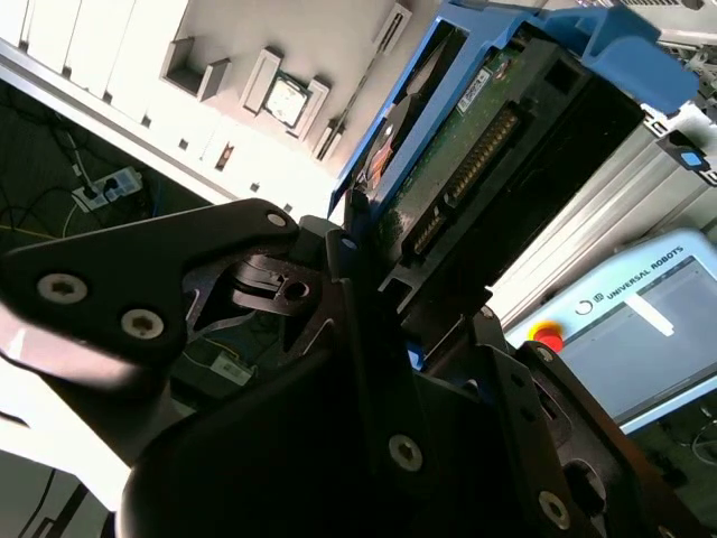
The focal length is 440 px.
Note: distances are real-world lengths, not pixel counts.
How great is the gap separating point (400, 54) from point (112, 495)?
0.38 metres

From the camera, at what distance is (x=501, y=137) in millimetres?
98

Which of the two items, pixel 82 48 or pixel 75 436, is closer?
pixel 75 436

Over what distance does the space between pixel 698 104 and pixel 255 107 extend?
32.7 cm

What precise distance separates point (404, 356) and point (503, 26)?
84 mm

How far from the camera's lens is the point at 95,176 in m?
1.35

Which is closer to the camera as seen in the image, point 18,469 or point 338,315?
point 338,315

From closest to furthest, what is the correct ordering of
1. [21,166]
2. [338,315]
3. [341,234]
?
[338,315]
[341,234]
[21,166]

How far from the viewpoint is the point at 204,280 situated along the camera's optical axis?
93 millimetres

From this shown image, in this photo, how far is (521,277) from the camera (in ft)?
1.60

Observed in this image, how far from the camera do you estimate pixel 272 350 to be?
65.91 inches

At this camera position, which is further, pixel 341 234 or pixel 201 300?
pixel 341 234

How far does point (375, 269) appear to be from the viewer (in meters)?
0.12

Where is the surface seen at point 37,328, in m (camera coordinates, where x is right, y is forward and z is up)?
(-0.044, 0.061, -0.009)

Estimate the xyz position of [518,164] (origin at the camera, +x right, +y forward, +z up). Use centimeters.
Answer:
(3.6, 9.8, 2.3)

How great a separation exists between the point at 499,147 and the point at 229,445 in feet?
0.26

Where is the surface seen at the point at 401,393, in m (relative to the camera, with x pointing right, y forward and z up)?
(0.008, 0.078, -0.022)

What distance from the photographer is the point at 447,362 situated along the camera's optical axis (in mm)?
120

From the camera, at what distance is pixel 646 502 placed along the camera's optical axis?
3.36 inches

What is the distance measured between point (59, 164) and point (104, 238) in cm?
156.1

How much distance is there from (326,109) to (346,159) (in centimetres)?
5.0

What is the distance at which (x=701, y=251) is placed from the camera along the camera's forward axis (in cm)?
42.0

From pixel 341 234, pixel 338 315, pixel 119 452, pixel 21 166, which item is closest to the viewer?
pixel 119 452
